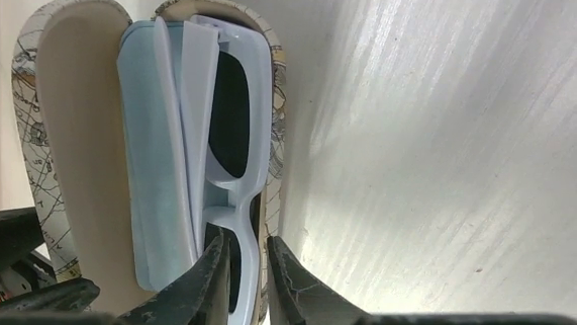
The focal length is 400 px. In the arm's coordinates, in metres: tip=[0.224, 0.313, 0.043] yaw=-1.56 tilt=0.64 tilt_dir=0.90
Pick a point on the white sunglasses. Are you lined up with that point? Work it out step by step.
White sunglasses: at (234, 137)
Spot straight below the gripper: (271, 220)
Error right in the image ≈ -0.012 m
Error up in the image ≈ 0.037 m
Image right, in the arm's axes = (cos(yaw), sin(yaw)) = (cos(-1.56), sin(-1.56)) = (0.011, -1.000)
Image up, in the arm's axes = (-sin(yaw), cos(yaw)) = (1.000, 0.011)
Move = error right × image right + error up × image up = -0.012 × (0.011, -1.000) + 0.037 × (1.000, 0.011) = (0.037, 0.012) m
Goal = tip + move = (0.224, 0.313) + (0.037, 0.012) = (0.261, 0.325) m
Length of the move = √(0.037² + 0.012²) = 0.039 m
Lined up (within 0.02 m)? 0.039 ≥ 0.02, so no
